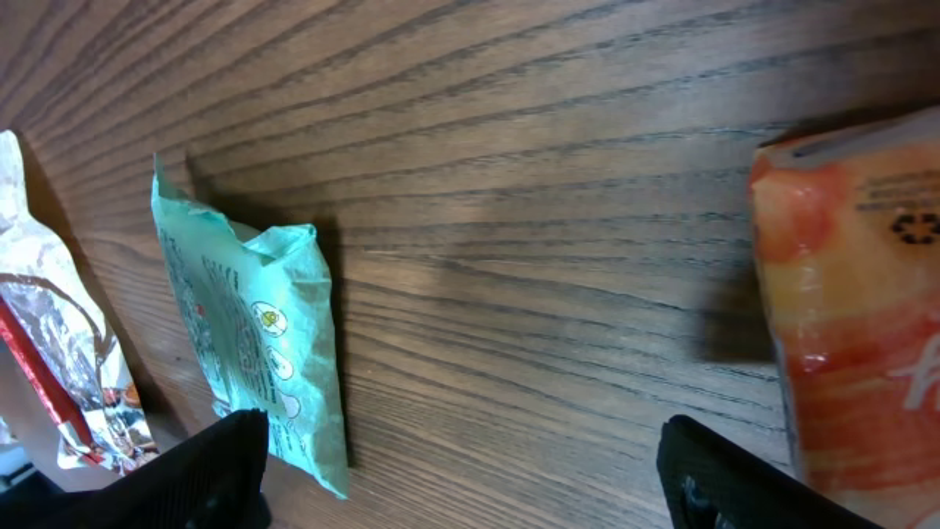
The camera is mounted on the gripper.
From the camera's view, does putting your hand on the left side of the snack pouch at (250,276) and pushing move the snack pouch at (250,276) toward the packet at (56,332)? no
In a per-half count of items, which half's total, left or right, does the packet at (56,332) not add to? right
Is it correct to say that the packet at (56,332) sits farther from the camera than the snack pouch at (250,276)? yes
